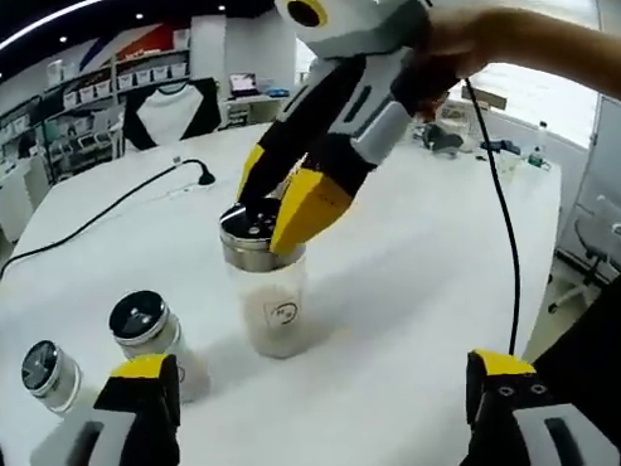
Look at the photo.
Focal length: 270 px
<question>Give the depth of the spot at pixel (x=130, y=151) relative to the camera.
A. 36.8 cm
B. 22.9 cm
C. 95.1 cm
D. 59.1 cm</question>
<answer>C.</answer>
<question>What's the range from the camera to the white table @ (x=417, y=306)?
A. 25.5 cm
B. 15.6 cm
C. 41.8 cm
D. 68.5 cm</question>
<answer>A.</answer>
<question>For this image, determine the depth of the seasoning bottle @ (x=270, y=306).
A. 8.7 cm
B. 17.0 cm</question>
<answer>B.</answer>
